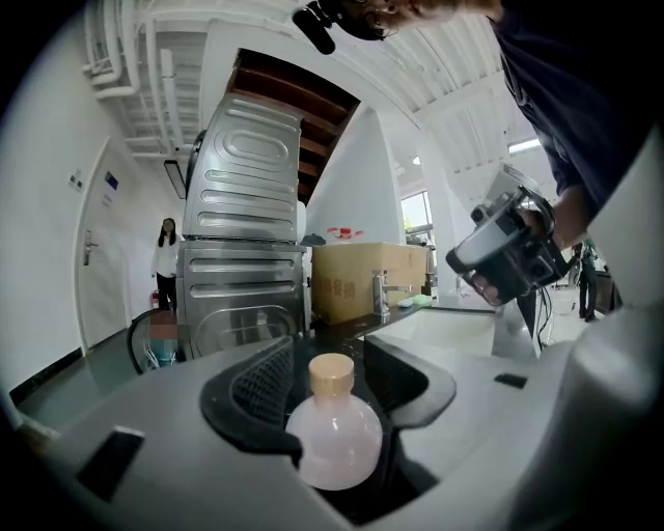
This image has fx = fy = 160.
I'd like the distance from the camera to the point at <190, 204>. No need to be exact.
~45 cm
From the camera, how far is the point at <208, 296>? No need to be exact.
~48 cm
Checking: how far is the point at <466, 267> from my camera right now? No need to be exact.
~12 cm
